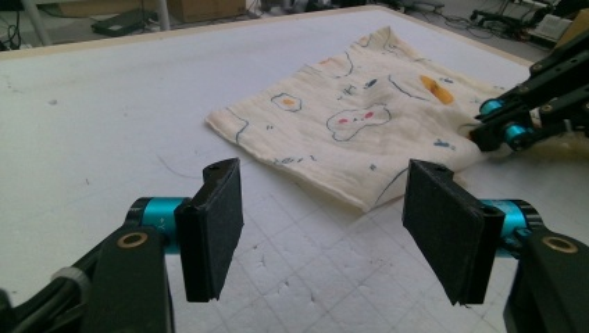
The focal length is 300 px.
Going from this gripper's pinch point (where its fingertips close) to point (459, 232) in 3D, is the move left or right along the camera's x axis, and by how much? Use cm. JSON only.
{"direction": "right", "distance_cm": 3.0}

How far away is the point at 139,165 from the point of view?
0.634 ft

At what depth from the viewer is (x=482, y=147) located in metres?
0.234

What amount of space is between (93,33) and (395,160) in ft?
7.298

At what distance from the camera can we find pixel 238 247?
0.158 metres

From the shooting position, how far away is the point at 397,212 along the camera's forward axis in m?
0.187

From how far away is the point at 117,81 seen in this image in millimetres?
266

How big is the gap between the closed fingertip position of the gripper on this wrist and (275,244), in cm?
6.2

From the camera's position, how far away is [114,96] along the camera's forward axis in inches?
9.76

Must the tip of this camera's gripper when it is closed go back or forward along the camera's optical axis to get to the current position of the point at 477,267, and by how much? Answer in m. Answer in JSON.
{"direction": "back", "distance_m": 0.045}

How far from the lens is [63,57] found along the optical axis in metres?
0.288

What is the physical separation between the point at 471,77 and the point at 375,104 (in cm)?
17.7

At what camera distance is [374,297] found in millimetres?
146

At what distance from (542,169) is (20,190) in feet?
1.178

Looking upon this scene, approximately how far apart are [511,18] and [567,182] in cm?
360.7

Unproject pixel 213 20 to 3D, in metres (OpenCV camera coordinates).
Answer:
(-0.603, -1.084, 2.219)

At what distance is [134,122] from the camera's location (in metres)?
0.225

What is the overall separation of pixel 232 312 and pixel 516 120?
232mm

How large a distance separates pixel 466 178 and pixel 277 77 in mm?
193

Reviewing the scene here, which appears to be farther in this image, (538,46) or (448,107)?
(538,46)

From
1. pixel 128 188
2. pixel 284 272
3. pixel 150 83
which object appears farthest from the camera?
pixel 150 83

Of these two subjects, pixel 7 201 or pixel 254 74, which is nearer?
pixel 7 201

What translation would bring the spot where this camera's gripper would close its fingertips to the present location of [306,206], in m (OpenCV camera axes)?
(-0.003, 0.017, 0.070)

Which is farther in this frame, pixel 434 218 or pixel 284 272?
pixel 284 272

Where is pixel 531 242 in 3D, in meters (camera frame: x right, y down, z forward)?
(0.050, 0.016, 0.064)

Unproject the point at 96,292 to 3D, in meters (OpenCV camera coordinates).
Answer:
(-0.034, 0.021, 0.051)

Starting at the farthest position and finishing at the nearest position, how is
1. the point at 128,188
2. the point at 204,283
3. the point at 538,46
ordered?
the point at 538,46
the point at 128,188
the point at 204,283
